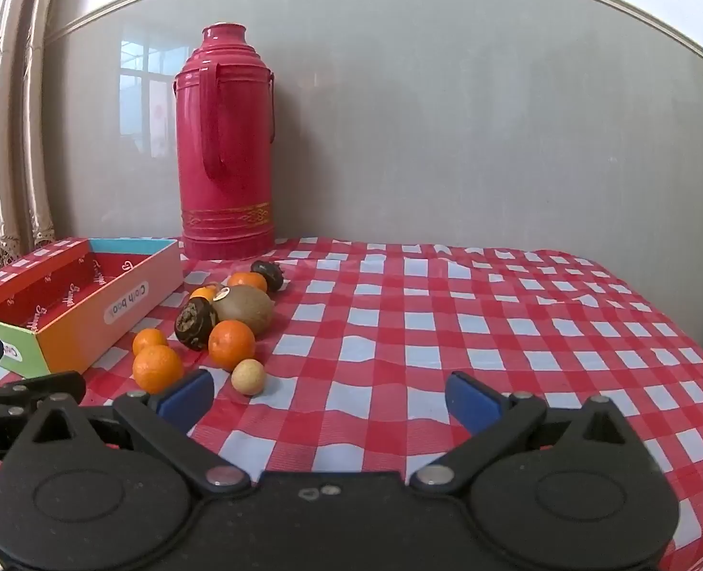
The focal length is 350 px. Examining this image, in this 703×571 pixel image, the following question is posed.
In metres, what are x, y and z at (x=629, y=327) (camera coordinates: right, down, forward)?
(0.338, 0.049, 0.332)

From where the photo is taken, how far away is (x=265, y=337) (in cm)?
31.7

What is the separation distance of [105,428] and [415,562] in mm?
77

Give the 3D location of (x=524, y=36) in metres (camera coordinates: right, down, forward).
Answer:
(0.310, -0.434, 0.458)

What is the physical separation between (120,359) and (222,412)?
12.6 centimetres

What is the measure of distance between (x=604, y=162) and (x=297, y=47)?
594mm

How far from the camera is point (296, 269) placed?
46.2 centimetres

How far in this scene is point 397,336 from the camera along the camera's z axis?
32.5 centimetres

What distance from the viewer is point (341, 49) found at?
0.51 meters

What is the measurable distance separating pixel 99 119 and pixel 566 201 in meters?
0.97

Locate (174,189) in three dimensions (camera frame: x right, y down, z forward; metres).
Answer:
(-0.347, -0.190, 0.625)

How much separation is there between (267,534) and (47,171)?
1.01 m

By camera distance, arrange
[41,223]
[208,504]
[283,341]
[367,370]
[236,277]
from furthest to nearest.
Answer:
[41,223] → [236,277] → [283,341] → [367,370] → [208,504]

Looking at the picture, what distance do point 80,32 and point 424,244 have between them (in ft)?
3.05

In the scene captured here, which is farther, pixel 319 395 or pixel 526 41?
pixel 526 41

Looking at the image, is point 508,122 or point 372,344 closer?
point 372,344

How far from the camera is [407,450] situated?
0.655 feet

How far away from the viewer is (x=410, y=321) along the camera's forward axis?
0.35m

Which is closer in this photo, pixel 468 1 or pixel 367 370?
pixel 367 370

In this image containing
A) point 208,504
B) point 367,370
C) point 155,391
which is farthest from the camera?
point 367,370

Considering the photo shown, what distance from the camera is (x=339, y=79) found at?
1.732ft

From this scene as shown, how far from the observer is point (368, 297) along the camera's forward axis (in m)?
0.40

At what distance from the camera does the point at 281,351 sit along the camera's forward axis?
0.977 feet
